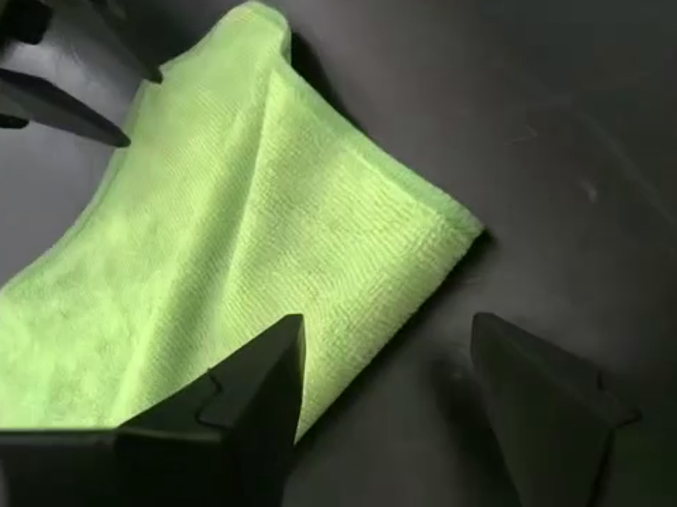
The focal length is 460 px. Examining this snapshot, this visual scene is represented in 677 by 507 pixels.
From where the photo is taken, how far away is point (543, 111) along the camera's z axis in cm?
15.2

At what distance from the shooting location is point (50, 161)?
35.4 cm

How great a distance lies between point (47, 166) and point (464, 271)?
13.51 inches

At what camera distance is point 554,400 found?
0.071 meters

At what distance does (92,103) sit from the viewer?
0.305 m

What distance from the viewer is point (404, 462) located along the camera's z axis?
5.65 inches

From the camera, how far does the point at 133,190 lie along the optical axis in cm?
23.6

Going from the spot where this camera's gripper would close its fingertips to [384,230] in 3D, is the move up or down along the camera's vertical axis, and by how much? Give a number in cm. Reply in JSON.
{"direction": "up", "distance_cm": 2.8}

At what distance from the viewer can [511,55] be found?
0.541 feet

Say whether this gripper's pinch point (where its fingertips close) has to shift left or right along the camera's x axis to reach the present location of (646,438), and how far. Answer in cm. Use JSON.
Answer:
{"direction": "right", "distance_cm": 2.5}

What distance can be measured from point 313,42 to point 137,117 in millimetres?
105

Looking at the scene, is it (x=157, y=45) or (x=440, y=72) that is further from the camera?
(x=157, y=45)

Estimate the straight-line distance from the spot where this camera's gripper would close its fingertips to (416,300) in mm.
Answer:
39

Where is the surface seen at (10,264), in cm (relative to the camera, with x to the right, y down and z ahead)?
(-24.3, 0.8, 34.2)

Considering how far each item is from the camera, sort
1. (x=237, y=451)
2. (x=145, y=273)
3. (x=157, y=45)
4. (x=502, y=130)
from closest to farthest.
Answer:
1. (x=237, y=451)
2. (x=502, y=130)
3. (x=145, y=273)
4. (x=157, y=45)

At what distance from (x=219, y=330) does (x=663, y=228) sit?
6.10 inches

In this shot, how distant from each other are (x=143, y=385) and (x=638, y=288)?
18.6cm

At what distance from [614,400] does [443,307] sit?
0.087 metres

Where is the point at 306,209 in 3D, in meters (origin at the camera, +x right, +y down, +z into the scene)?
(-0.012, -0.017, 0.173)

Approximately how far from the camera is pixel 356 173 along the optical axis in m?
0.164

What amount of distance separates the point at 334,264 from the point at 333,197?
0.025 m

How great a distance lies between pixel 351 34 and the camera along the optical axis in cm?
21.3

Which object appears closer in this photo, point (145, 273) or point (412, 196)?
point (412, 196)

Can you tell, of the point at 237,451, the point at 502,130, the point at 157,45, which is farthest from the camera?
the point at 157,45

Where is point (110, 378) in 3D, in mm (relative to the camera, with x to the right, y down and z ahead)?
(-106, 58, 214)

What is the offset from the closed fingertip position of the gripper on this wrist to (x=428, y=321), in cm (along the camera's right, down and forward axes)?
(1.7, 0.3, 4.3)
